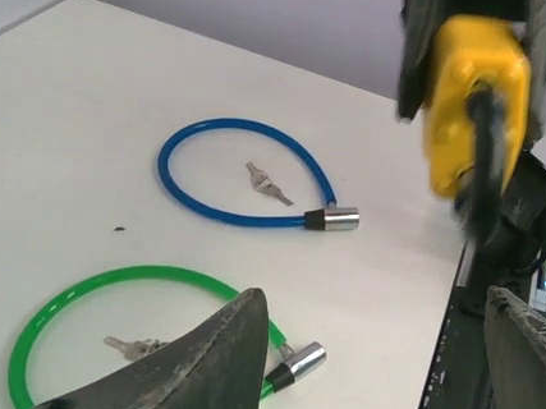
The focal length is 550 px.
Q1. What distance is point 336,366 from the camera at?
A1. Around 508mm.

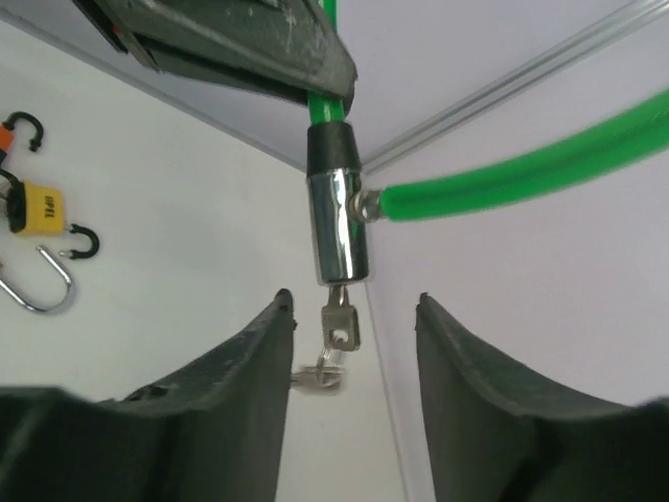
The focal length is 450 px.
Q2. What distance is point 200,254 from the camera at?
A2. Around 589mm.

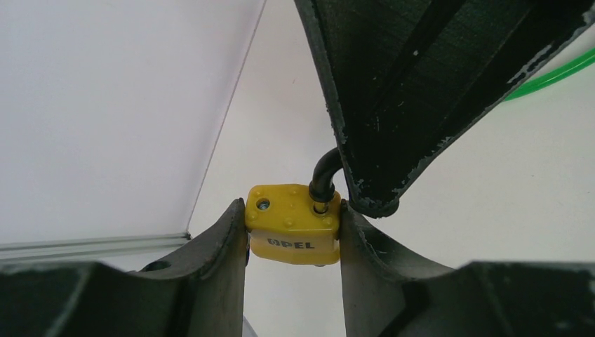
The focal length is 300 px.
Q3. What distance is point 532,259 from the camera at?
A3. Around 293mm.

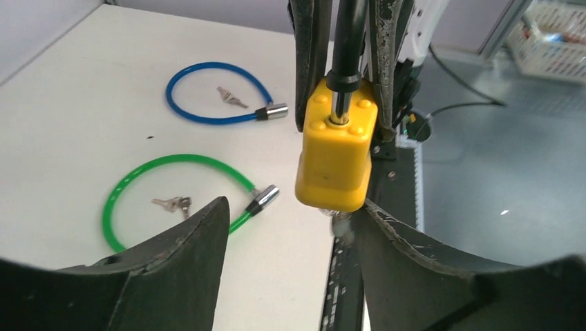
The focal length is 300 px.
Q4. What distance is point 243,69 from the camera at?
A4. Around 652mm.

